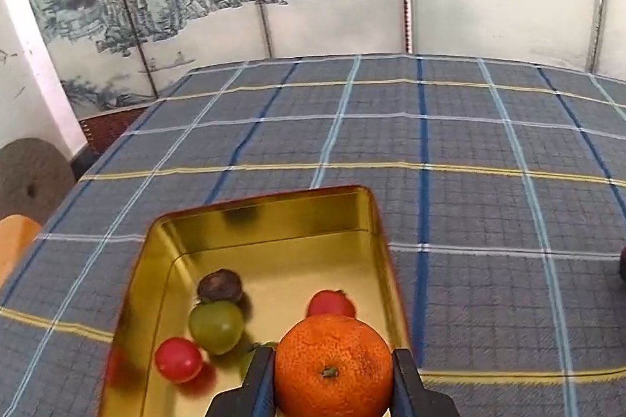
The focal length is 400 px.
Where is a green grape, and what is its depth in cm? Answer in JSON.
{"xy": [217, 324], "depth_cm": 24.5}
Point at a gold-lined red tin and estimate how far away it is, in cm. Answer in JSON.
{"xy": [264, 218], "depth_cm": 30.4}
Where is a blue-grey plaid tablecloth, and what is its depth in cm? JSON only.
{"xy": [489, 218], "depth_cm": 32.2}
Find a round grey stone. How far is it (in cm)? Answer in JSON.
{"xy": [23, 184], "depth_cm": 119.5}
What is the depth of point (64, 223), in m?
0.39
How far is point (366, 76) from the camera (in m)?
0.55
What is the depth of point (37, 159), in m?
1.25
